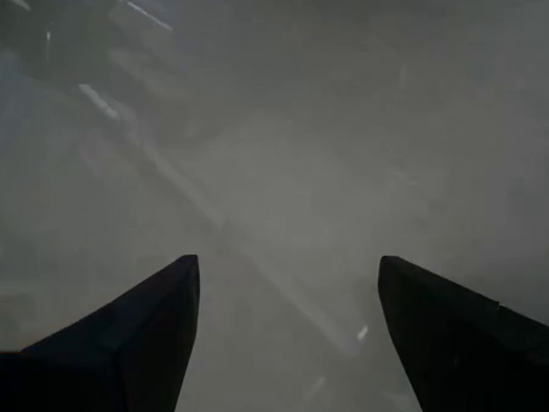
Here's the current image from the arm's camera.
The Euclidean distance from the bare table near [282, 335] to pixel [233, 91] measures 13 centimetres.
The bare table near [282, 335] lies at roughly 17 centimetres from the camera.
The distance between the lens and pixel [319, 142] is 19 centimetres.
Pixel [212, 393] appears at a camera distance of 19 centimetres.
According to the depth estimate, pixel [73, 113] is 29 centimetres from the camera.
